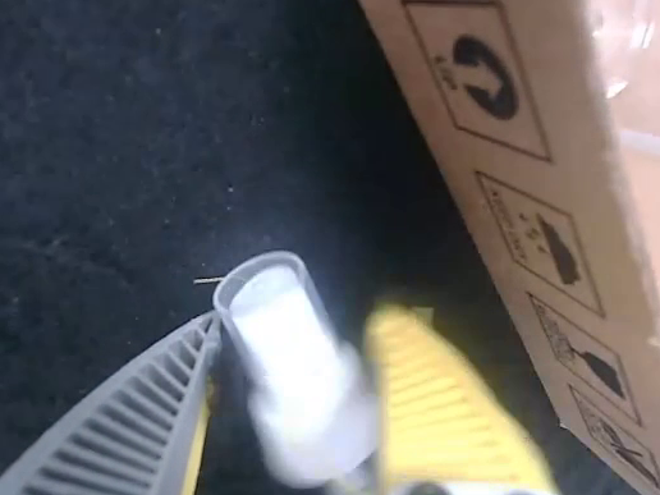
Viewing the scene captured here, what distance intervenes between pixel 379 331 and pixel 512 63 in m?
0.061

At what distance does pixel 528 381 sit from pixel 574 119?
11.0 cm

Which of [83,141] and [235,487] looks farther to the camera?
[235,487]

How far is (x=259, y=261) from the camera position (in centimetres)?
11.9

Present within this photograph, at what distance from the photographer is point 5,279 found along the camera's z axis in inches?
4.20

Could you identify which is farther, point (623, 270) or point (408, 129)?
point (408, 129)

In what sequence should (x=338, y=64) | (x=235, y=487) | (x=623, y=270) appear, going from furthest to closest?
(x=235, y=487) → (x=338, y=64) → (x=623, y=270)

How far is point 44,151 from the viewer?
0.102 meters

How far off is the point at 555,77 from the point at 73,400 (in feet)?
0.356

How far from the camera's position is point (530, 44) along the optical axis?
0.073 metres

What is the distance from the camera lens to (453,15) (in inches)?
3.31

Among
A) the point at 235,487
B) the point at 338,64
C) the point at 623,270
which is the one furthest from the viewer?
the point at 235,487

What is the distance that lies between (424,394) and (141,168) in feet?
0.218

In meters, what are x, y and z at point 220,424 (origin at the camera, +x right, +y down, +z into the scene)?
(-0.026, 0.041, 0.134)

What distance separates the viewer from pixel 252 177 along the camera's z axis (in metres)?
0.117

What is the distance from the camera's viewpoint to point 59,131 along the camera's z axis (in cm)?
10.1

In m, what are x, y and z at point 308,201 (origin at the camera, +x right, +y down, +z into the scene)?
(-0.005, -0.010, 0.124)

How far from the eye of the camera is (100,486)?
0.081 meters

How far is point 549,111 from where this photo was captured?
7.9cm

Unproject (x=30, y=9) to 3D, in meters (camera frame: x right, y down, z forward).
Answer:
(-0.050, -0.039, 0.093)

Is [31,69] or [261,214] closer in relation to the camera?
[31,69]

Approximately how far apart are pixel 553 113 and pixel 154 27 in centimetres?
6.8
